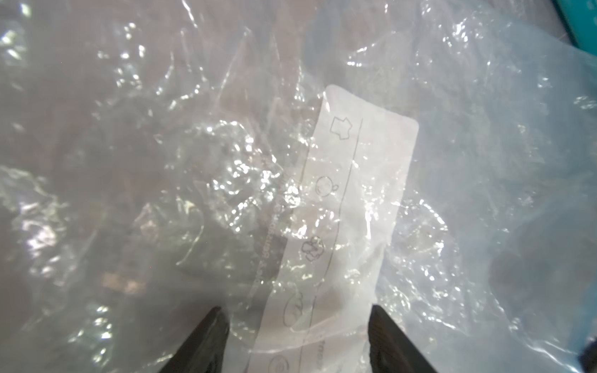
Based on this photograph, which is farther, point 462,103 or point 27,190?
point 462,103

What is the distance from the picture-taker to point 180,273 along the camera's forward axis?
0.092 meters

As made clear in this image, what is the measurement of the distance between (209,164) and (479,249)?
15.4 cm

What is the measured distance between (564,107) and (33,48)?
27.2 cm

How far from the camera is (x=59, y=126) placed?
7.7 cm

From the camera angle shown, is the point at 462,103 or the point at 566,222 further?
the point at 566,222

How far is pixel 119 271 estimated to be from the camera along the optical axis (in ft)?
0.282

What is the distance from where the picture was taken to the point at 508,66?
14.0 cm

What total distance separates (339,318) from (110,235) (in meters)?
0.100

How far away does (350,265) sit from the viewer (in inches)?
4.54

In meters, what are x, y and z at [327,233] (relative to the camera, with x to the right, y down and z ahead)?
(0.013, 0.020, 0.111)

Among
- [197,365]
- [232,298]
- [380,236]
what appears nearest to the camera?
[197,365]

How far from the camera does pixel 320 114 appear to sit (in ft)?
0.345

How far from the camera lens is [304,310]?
4.30 inches

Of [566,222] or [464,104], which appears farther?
[566,222]

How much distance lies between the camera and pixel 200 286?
0.095 meters

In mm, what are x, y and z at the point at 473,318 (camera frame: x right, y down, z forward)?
(104, 73, 142)

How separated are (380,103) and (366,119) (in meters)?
0.011

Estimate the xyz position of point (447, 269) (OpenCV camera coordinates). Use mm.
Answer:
(83, 43, 134)

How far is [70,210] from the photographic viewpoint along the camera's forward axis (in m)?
0.080

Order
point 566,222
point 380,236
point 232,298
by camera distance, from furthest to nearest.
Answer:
point 566,222
point 380,236
point 232,298
